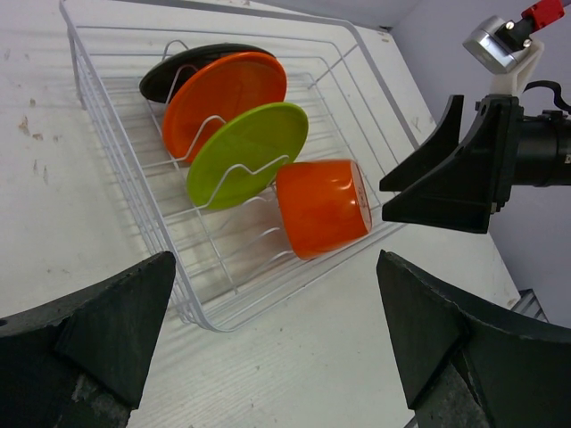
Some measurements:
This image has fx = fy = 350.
If the camera turned toward the black plate at (155, 84) and badly overshot, from which edge of the view would the black plate at (155, 84) leave, right or left?
Answer: right
In a right-to-left scan of the image, is the black plate at (155, 84) met before or after the midpoint?
Answer: after
